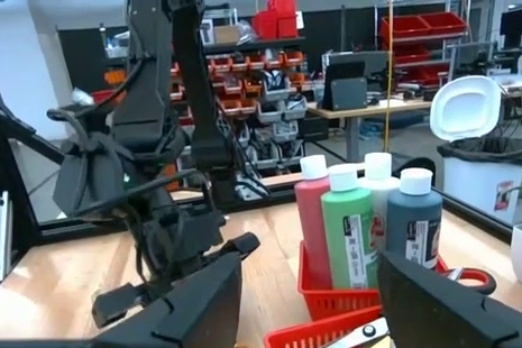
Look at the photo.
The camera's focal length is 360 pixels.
With the gripper as reference, the red tray seen at [330, 303] sits to the right.
Ignoring sideways offset, the red tray seen at [330, 303] is ahead of the fingertips along the tool axis by 20 centimeters.
For the arm to point straight at the red tray seen at [330, 303], its up/down shift in the gripper's own frame is 16 centimeters down.
